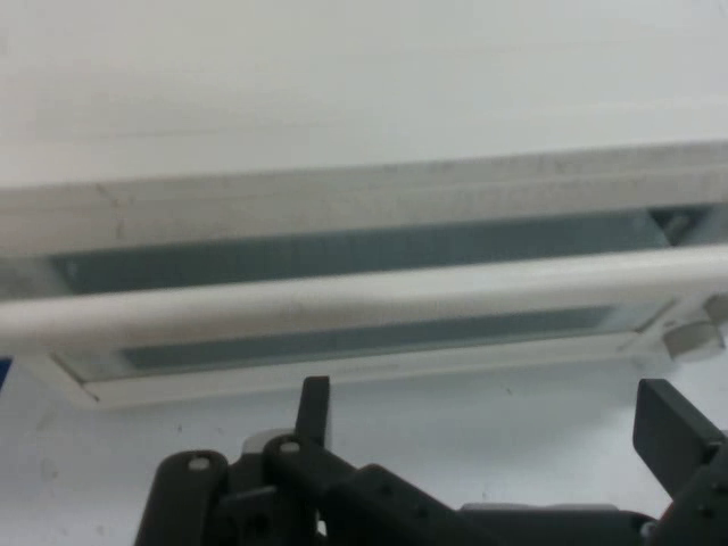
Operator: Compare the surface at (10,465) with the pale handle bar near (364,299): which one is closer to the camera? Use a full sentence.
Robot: Between the surface at (10,465) and the pale handle bar near (364,299), the one more in the foreground is the pale handle bar near (364,299).
